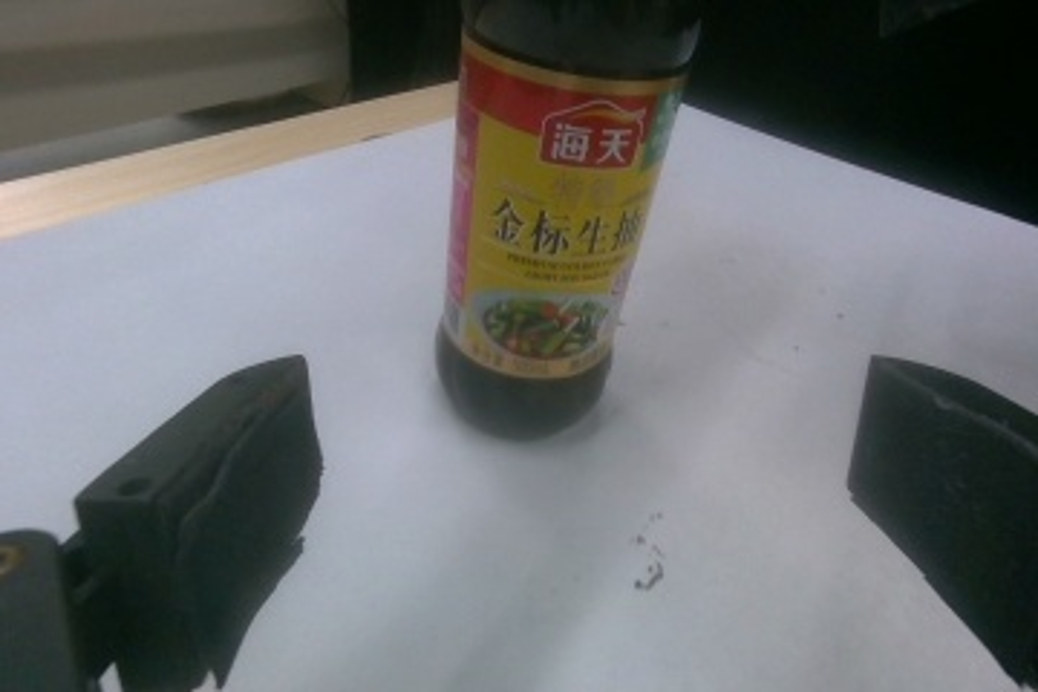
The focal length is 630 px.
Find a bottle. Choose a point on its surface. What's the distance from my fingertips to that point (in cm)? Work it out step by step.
Where the fingertips would meet: at (572, 387), depth ≈ 11.4 cm
Bottle: at (572, 64), depth ≈ 14.4 cm
Ahead = object depth − fingertip depth = 14.4 − 11.4 = 3.0 cm
Right of the fingertips ≈ 0.3 cm
Down from the fingertips ≈ -7.3 cm
Straight-line distance = √(ahead² + right² + down²) = √(3.0² + 0.3² + (-7.3)²) = 7.9 cm
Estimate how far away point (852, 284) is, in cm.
35.5
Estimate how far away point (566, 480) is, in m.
0.220
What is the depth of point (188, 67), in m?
1.437
